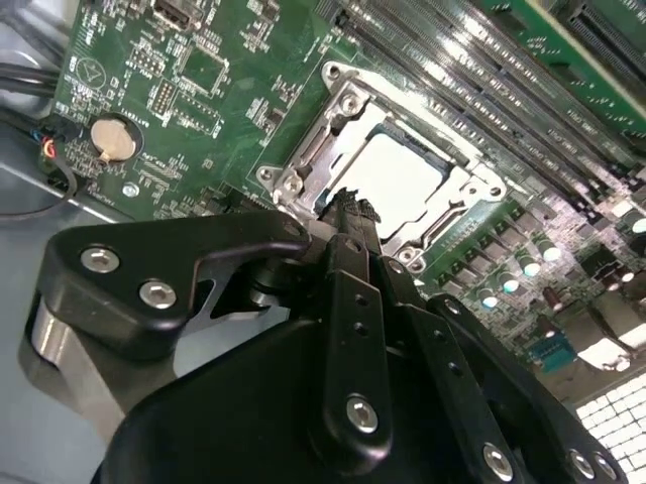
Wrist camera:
What's the depth to the spot at (319,317)? (in cm) No need to be exact. ~9cm
So how far away from us is the cover at (303,161) in this picture? (in cm) No need to be exact. ~18cm
So which is further, the spot at (464,395) or the spot at (356,204)? the spot at (356,204)
Pick the farther one: the spot at (87,26) or the spot at (125,271). the spot at (87,26)
